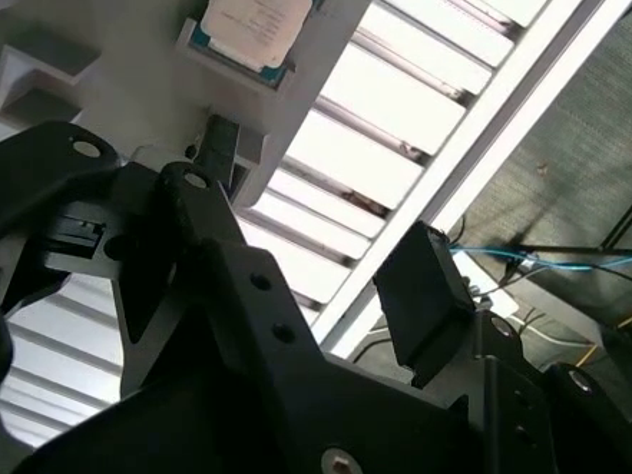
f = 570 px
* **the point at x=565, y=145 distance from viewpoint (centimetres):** 122.2
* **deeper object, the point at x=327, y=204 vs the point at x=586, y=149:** point at x=586, y=149
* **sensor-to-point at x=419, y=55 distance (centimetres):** 29.3
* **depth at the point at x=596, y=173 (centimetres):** 125.9
